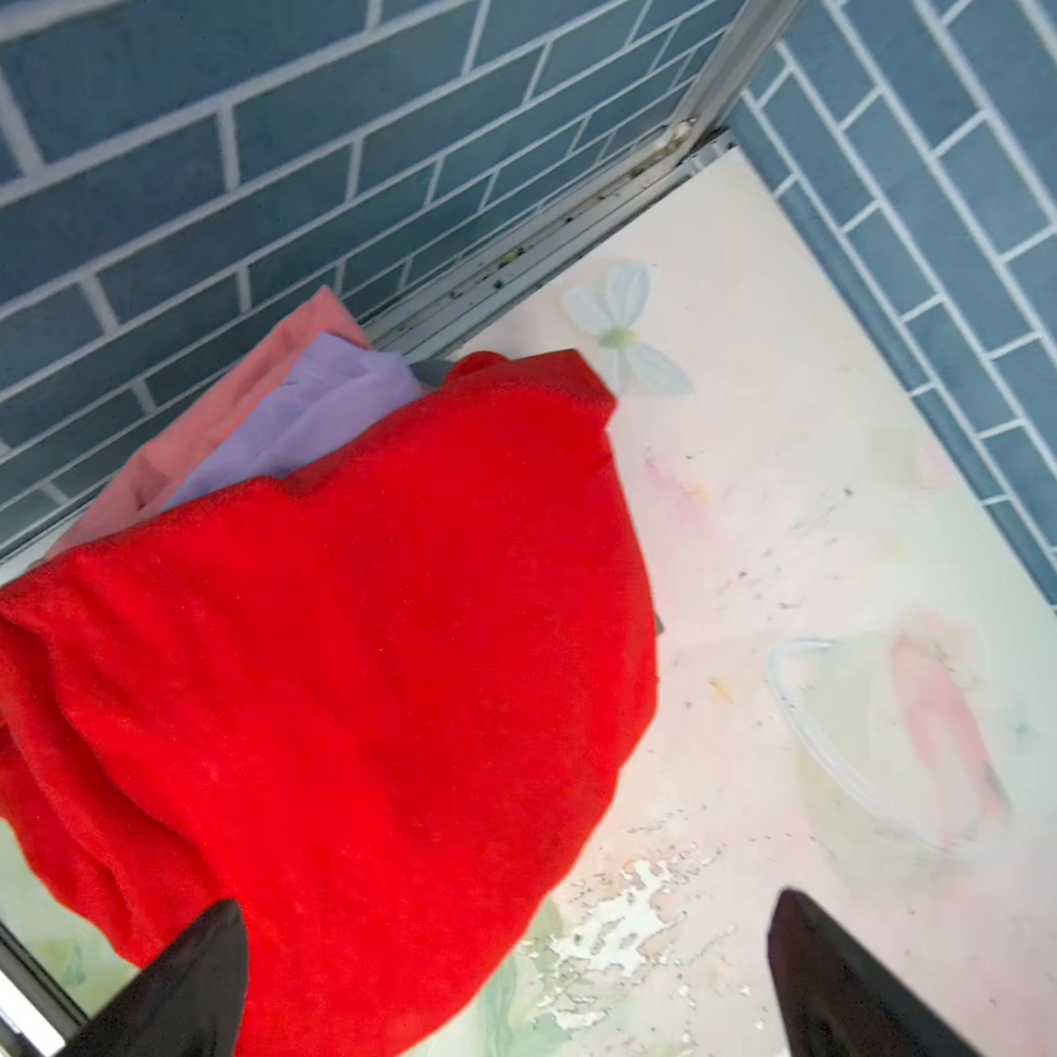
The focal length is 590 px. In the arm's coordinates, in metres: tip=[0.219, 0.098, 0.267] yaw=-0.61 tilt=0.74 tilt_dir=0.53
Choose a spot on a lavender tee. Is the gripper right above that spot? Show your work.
Lavender tee: at (313, 412)
Spot straight below the gripper: (380, 757)
Error right in the image ~ -0.033 m
Error up in the image ~ 0.129 m
Image right, in the arm's axes = (cos(yaw), sin(yaw)) = (cos(-0.61), sin(-0.61)) = (0.820, -0.573)
Image up, in the arm's axes = (-sin(yaw), cos(yaw)) = (0.573, 0.820)
Move = error right * image right + error up * image up = -0.033 * (0.820, -0.573) + 0.129 * (0.573, 0.820) = (0.047, 0.125) m
Goal = tip + move = (0.219, 0.098) + (0.047, 0.125) = (0.266, 0.223) m
Length of the move = sqrt(0.047**2 + 0.125**2) = 0.134 m
Lined up (within 0.02 m)? 0.134 >= 0.02, so no
